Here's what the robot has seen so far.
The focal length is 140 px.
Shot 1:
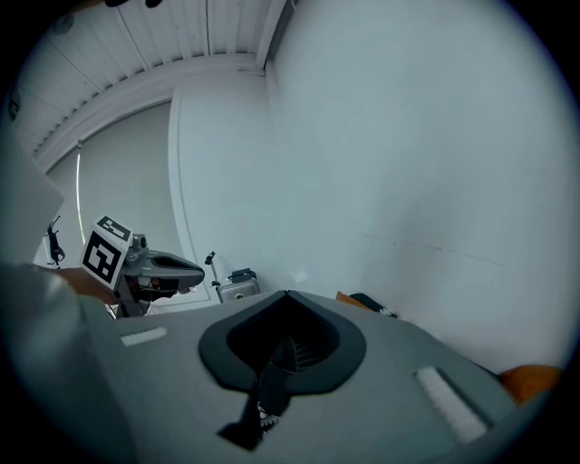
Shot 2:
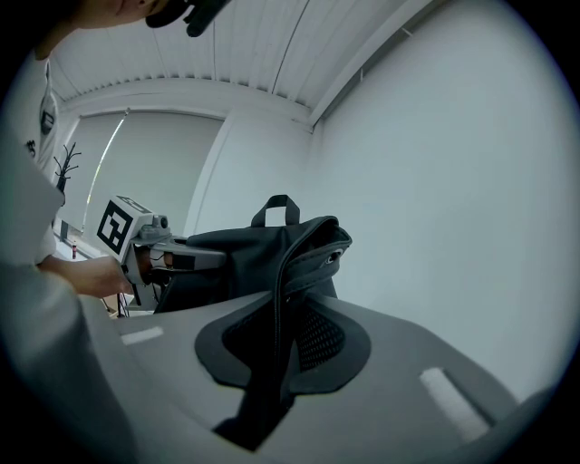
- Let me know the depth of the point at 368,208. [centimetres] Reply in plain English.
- I'd say 66.1 centimeters.
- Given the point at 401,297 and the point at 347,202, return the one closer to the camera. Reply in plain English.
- The point at 401,297 is nearer the lens.
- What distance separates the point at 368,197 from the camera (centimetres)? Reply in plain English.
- Roughly 67.4 centimeters from the viewpoint.
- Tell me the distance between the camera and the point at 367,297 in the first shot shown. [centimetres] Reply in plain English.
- I'd estimate 55.9 centimeters.
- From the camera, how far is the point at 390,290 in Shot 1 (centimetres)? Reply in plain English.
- It's 45.0 centimeters away.
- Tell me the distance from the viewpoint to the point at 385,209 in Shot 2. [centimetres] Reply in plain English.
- The depth is 55.9 centimeters.
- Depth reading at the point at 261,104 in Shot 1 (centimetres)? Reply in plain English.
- It's about 115.0 centimeters away.
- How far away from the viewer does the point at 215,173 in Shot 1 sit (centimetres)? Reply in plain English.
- Looks like 113.2 centimeters.
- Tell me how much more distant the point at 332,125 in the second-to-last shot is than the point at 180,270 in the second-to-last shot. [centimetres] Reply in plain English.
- by 38.1 centimeters
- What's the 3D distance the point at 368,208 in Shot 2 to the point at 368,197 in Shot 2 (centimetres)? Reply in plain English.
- They're about 6.9 centimeters apart.
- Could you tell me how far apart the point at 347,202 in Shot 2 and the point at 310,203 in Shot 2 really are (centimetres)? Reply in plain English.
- Looks like 52.1 centimeters.
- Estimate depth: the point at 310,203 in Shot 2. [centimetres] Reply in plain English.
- Close to 131.8 centimeters.
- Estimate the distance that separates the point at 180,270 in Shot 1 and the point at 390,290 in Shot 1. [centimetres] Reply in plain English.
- It's about 66.6 centimeters.
